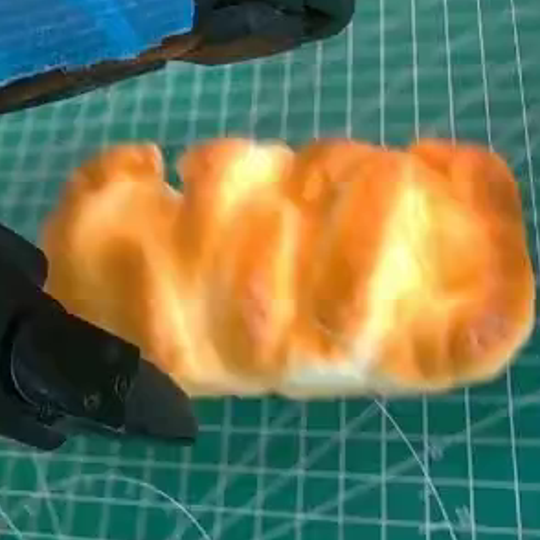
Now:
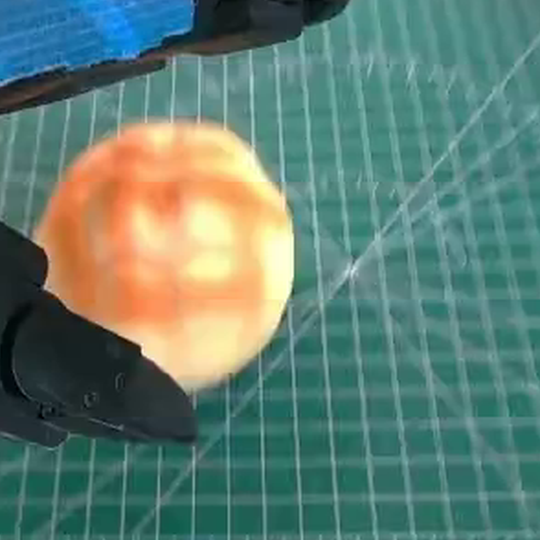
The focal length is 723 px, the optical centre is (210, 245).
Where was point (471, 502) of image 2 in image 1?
out of view
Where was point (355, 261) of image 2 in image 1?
out of view
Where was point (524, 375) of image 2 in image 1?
out of view
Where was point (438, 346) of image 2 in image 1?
out of view
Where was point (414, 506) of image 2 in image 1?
out of view
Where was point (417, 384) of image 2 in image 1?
out of view
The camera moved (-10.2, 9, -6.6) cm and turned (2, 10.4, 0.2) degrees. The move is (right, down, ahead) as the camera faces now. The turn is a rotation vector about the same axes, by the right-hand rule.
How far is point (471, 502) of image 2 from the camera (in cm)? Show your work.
Match in image 1: out of view, so can't triangulate
Estimated depth: about 18.6 cm
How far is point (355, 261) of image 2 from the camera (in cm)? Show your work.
Match in image 1: out of view, so can't triangulate
Estimated depth: about 22.2 cm
